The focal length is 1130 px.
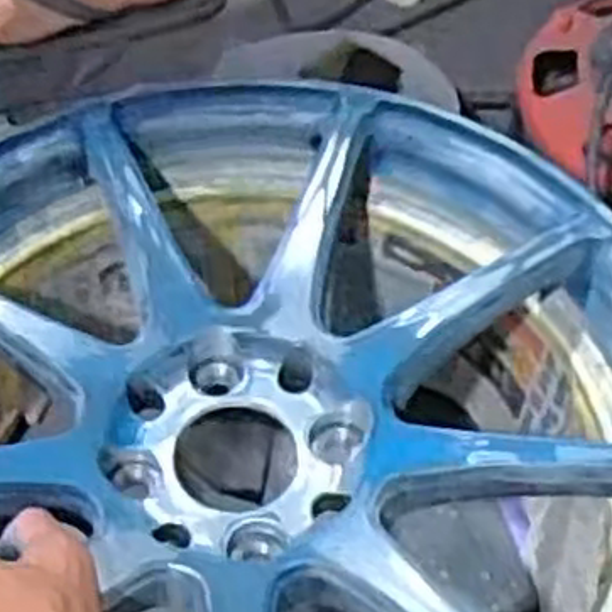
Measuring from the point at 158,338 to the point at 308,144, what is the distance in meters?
0.153

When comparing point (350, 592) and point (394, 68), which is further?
point (394, 68)

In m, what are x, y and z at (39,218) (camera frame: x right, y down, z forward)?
(-0.147, -0.048, 0.620)

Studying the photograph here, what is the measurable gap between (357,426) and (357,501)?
59 millimetres

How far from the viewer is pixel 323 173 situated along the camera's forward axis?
1.945ft

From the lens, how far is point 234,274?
0.701m

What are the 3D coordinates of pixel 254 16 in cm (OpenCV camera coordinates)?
(-4.4, -23.7, 95.7)

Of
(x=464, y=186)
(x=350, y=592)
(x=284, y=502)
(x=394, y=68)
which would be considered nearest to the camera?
(x=350, y=592)

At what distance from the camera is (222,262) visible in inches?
27.39

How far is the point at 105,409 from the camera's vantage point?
1.725 ft

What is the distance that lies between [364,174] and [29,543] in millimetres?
284

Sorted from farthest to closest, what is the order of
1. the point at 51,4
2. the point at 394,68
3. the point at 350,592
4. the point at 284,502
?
the point at 51,4 → the point at 394,68 → the point at 284,502 → the point at 350,592

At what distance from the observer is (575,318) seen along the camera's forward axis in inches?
22.92

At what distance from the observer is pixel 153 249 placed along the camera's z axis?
0.558 metres

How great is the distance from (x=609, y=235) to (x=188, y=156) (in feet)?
0.753

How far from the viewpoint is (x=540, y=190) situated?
1.964 ft

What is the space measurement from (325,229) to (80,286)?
0.182m

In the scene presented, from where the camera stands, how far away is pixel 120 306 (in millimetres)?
701

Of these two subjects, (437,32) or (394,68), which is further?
(437,32)

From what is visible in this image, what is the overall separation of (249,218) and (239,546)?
226 millimetres

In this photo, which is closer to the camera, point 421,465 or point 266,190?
point 421,465

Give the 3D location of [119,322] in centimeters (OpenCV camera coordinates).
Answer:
(-11.7, 1.0, 70.4)

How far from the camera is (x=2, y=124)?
87.4 centimetres
